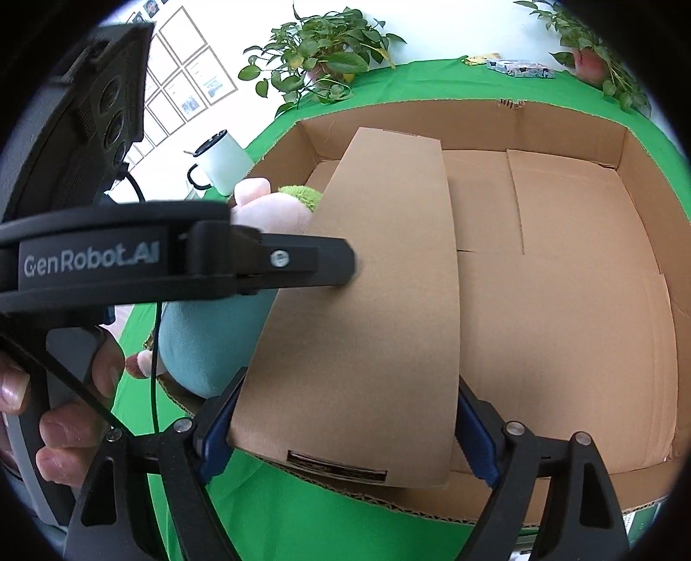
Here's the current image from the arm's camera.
<question>How far away from the viewer does the large open cardboard box seen at <432, 123> sit? Tell me briefly.</question>
<answer>Close to 10.7 inches.</answer>
<question>Along the viewing direction, how far away is the white mug? Answer in a sentence.</question>
<answer>Its depth is about 15.8 inches.</answer>
<question>Give a pixel on a long closed carton, and its distance along the optical axis in inches.</question>
<answer><380, 281>, 4.3 inches</answer>
